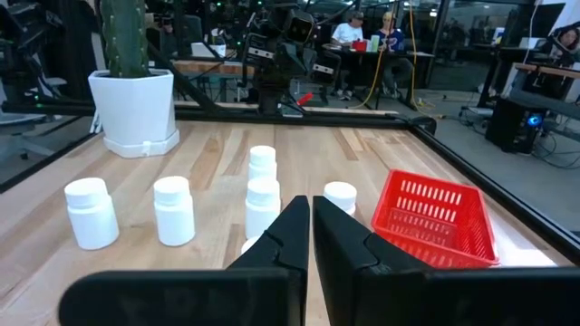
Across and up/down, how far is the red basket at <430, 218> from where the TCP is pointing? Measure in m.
Right by 0.180 m; down by 0.156 m
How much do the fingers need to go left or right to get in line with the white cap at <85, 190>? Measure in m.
Left by 0.215 m
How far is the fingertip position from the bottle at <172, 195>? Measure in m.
0.236 m
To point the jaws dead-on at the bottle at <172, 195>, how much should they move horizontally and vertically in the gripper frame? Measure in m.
Left by 0.131 m; down by 0.085 m
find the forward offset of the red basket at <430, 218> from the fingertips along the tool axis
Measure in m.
0.248 m
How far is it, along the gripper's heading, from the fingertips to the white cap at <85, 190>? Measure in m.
0.169 m
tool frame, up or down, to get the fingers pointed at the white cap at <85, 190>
Down
